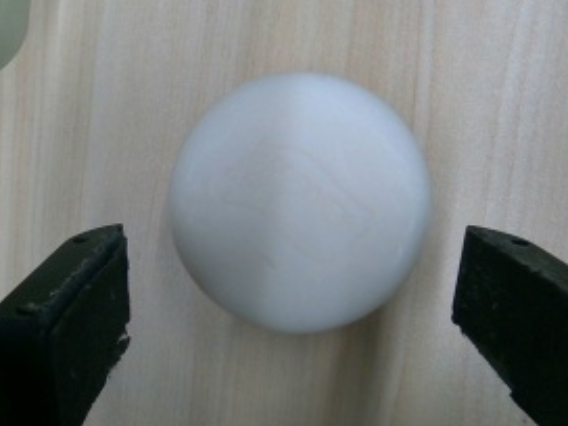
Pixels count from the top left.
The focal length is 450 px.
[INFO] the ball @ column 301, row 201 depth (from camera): 108 mm.
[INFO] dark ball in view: No.
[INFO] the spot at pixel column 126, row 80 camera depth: 149 mm.
